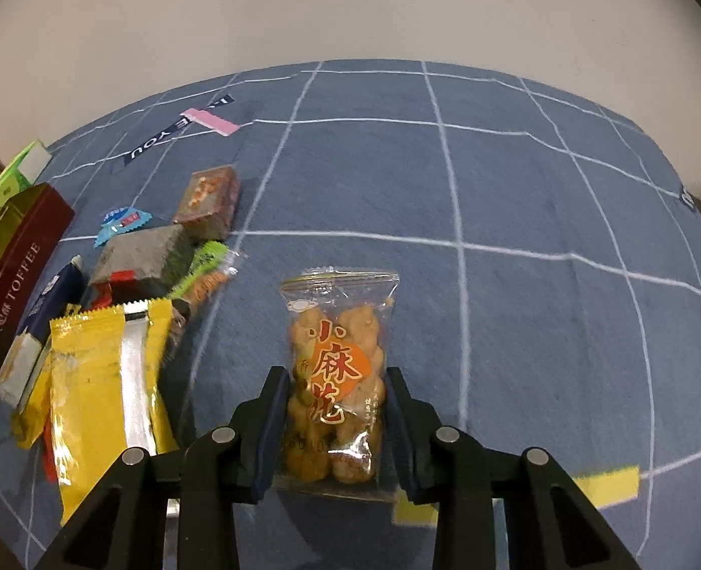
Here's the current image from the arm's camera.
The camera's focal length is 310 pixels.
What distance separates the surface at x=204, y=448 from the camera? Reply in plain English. Around 6.6 cm.
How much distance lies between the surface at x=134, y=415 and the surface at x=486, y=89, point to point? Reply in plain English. Best guess: 38.6 cm.
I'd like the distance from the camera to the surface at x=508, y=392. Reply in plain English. Roughly 11.8 cm.
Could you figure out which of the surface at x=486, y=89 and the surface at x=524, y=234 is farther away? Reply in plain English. The surface at x=486, y=89 is further.
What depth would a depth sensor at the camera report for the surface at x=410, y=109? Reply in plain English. 23.6 cm or so.
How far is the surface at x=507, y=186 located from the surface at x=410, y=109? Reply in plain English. Looks like 11.5 cm.
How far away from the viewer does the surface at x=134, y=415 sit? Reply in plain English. It's roughly 9.0 cm from the lens.
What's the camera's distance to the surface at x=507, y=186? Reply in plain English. It's 18.2 cm away.
